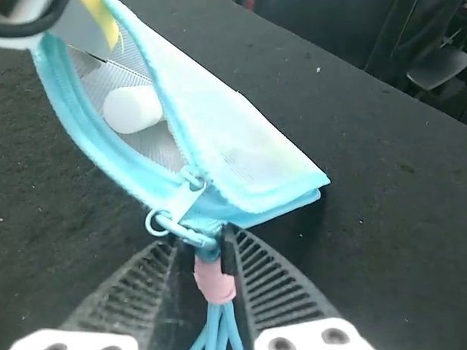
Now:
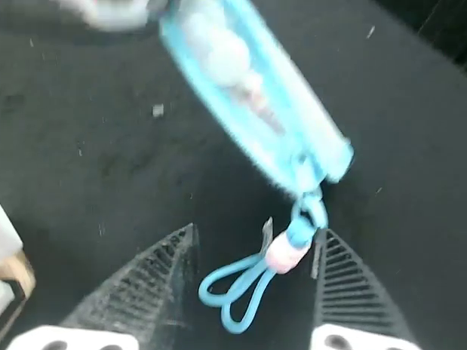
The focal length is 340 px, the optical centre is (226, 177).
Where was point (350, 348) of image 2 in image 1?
on the gripper
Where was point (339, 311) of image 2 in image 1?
on the gripper
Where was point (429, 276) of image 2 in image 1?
[448, 340]
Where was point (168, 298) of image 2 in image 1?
on the gripper
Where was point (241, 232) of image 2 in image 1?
hidden
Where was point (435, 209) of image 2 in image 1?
[435, 259]
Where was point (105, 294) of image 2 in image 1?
on the gripper
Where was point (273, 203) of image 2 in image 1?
hidden
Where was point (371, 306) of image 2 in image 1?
on the gripper
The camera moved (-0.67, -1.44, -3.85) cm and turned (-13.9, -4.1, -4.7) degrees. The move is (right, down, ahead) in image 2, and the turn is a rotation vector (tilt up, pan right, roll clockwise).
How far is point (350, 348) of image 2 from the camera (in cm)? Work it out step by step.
Same point in image 1: it moves with the camera, so can't triangulate
Estimated depth ≈ 7.5 cm
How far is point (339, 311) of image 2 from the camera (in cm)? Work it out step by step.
Same point in image 1: it moves with the camera, so can't triangulate
Estimated depth ≈ 8.6 cm
